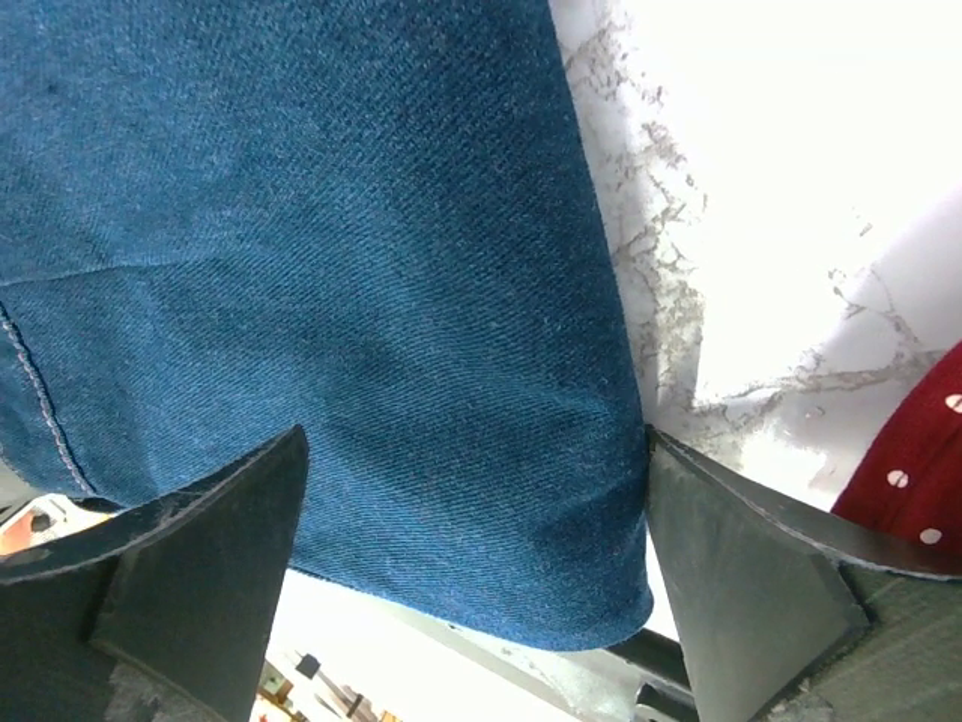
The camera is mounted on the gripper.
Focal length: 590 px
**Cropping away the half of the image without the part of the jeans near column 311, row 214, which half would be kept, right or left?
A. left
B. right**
A

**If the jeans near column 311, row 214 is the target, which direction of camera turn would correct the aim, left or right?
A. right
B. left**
B

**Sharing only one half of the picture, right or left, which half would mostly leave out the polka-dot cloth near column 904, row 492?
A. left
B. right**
A

